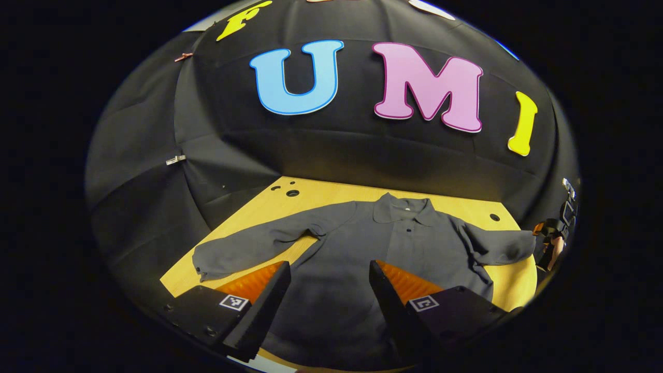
1. The spot at (x=327, y=275) and the table at (x=259, y=210): how much farther off is the second one (metres)? Roughly is fine.
0.23 m
2. How far into the scene is the spot at (x=417, y=132), counting from the camera (metres)? Roughly is fine.
0.44 m
3. Between the spot at (x=304, y=81) and the spot at (x=268, y=206), what's closest to the camera?
the spot at (x=304, y=81)
4. What's the distance from my viewpoint to the spot at (x=320, y=237) (metres)? Roughly is fine.
0.42 m
5. which one is more distant the spot at (x=209, y=223) or the spot at (x=408, y=166)
the spot at (x=209, y=223)
6. Tell me the distance between the spot at (x=268, y=206) and the spot at (x=327, y=275). Measure in metres. Roughly is fine.
0.35 m
7. Compute the norm of the vector from the spot at (x=417, y=132) to the table at (x=259, y=210). Measure in metres. Roughly is fine.
0.60 m
